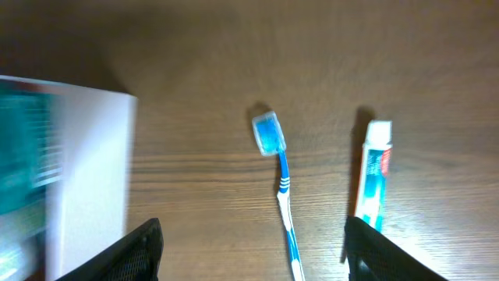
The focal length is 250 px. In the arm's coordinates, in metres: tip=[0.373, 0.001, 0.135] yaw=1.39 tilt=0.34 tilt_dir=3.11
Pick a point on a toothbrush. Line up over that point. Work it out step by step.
Toothbrush: pixel (269, 136)
Going straight down, the gripper lands at: (256, 161)
Gap right in the image ≈ 0.012 m
Gap up in the image ≈ 0.026 m
Image right, in the arm's axes = (cos(yaw), sin(yaw)) = (cos(1.39), sin(1.39)) = (0.180, 0.984)
Image up, in the arm's axes = (-sin(yaw), cos(yaw)) = (-0.984, 0.180)
Move = gap right × image right + gap up × image up = 0.012 × (0.180, 0.984) + 0.026 × (-0.984, 0.180) = (-0.023, 0.016) m
Target = tip + move = (0.373, 0.001) + (-0.023, 0.016) = (0.350, 0.017) m
Length of the move = √((-0.023)² + 0.016²) = 0.028 m
Already lined up (within 0.02 m)? 0.028 ≥ 0.02, so no
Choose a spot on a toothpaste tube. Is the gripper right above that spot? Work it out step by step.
Toothpaste tube: pixel (369, 206)
Going straight down, the gripper lands at: (256, 161)
Gap right in the image ≈ 0.100 m
Gap up in the image ≈ -0.036 m
Image right, in the arm's axes = (cos(yaw), sin(yaw)) = (cos(1.39), sin(1.39)) = (0.180, 0.984)
Image up, in the arm's axes = (-sin(yaw), cos(yaw)) = (-0.984, 0.180)
Move = gap right × image right + gap up × image up = 0.100 × (0.180, 0.984) + (-0.036) × (-0.984, 0.180) = (0.053, 0.092) m
Target = tip + move = (0.373, 0.001) + (0.053, 0.092) = (0.426, 0.093) m
Length of the move = √(0.053² + 0.092²) = 0.106 m
Lined up (within 0.02 m)? 0.106 ≥ 0.02, so no
